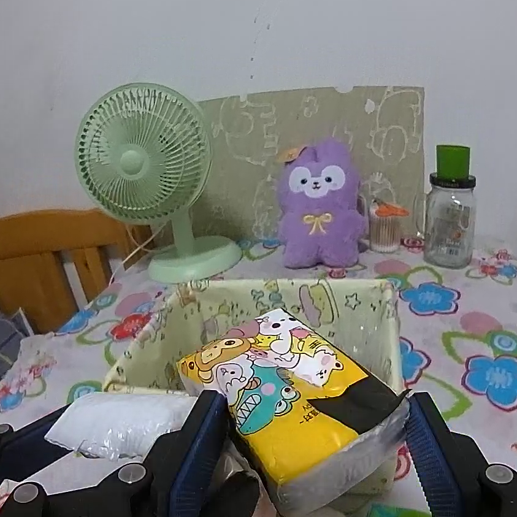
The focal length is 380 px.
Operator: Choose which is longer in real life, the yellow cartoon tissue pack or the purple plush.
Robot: the purple plush
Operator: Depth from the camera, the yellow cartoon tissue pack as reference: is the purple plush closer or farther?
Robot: farther
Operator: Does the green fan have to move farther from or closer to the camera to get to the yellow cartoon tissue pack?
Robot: closer
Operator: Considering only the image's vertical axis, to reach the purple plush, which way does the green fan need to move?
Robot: down
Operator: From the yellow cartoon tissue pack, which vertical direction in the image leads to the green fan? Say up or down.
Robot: up
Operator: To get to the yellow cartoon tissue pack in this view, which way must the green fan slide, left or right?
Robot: right
